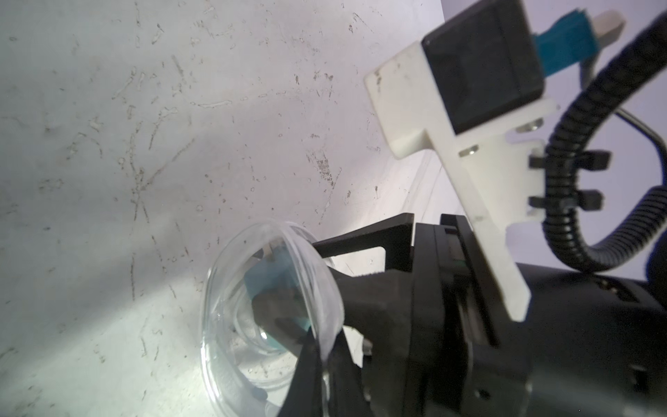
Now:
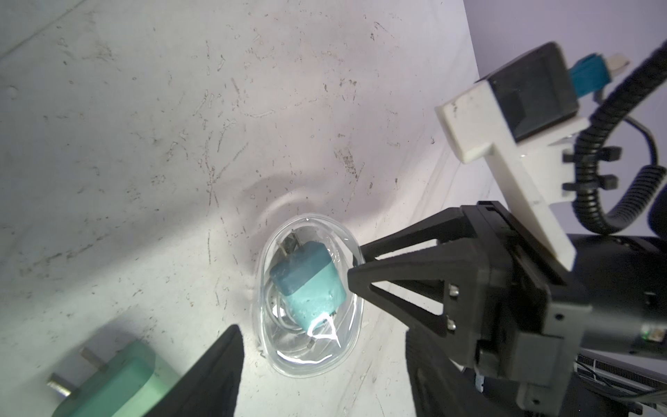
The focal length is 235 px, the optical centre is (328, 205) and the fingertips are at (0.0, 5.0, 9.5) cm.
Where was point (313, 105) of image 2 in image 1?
[281, 98]
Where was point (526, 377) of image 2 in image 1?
out of view
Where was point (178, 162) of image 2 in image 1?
[86, 161]
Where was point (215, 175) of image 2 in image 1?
[145, 180]
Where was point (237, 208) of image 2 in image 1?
[177, 224]
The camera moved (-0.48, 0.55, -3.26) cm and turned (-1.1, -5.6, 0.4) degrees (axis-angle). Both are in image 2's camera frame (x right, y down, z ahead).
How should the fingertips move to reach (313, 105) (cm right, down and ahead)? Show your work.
In image 1: (281, 98)
Lens distortion: small
With the camera's turn undone = (281, 98) rotated by (1.1, 5.6, -0.4) degrees = (303, 94)
Parallax in y = 94 − 105 = -11 px
Pixels from centre = 94 − 205 = -111 px
Depth = (focal length × move down − pixels from centre × move ahead) ÷ parallax = (235 × 0.55 − (-111) × (-3.26)) ÷ (-11) = (129.25 − 361.86) ÷ (-11) = -232.61 ÷ (-11) = 21.1 cm
Right of the camera ≈ -1.3 cm
Down from the camera ≈ -8.5 cm
Offset = (right, down, depth) − fingertips = (-1.3, -8.5, 21.1) − (0.0, 5.0, 9.5) = (-1.3, -13.5, 11.6) cm
Between the fingers? no
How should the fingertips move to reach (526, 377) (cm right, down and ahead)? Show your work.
In image 1: out of view, so can't triangulate
Depth ≈ 10.3 cm
Right of the camera ≈ 8.7 cm
Down from the camera ≈ 7.1 cm
Offset = (right, down, depth) − fingertips = (8.7, 7.1, 10.3) − (0.0, 5.0, 9.5) = (8.7, 2.1, 0.8) cm
Between the fingers? no
